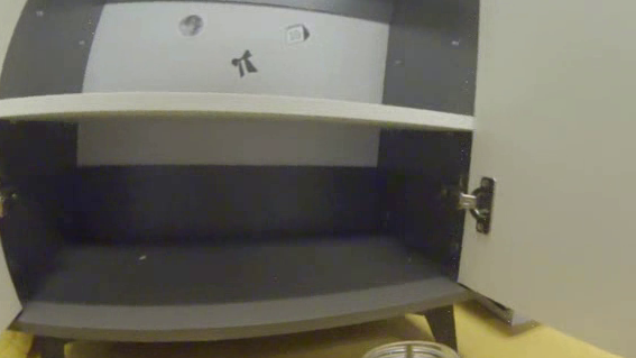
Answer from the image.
| lens-to-pixel (536, 285) distance | 28.5 cm |
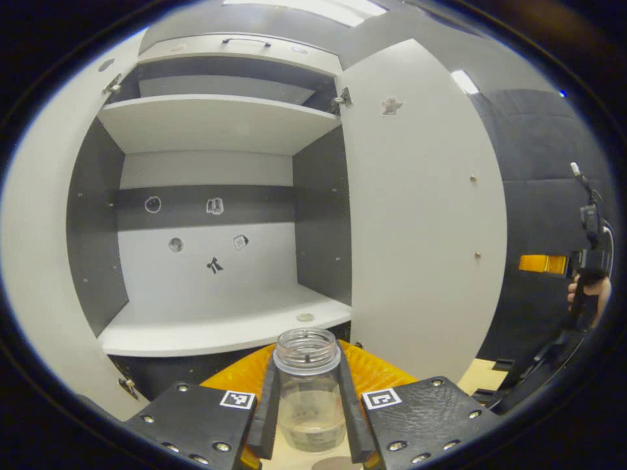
| lens-to-pixel (207, 329) distance | 32.0 cm |
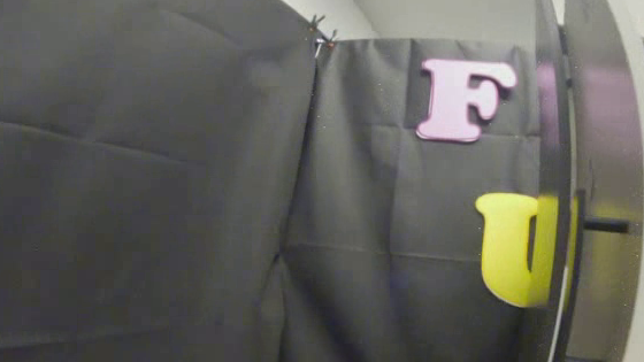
| lens-to-pixel (447, 31) distance | 289.2 cm |
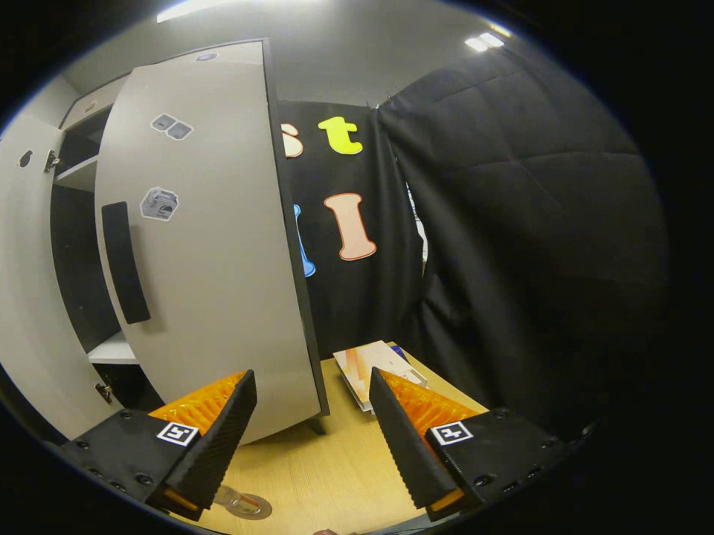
| lens-to-pixel (169, 359) distance | 21.0 cm |
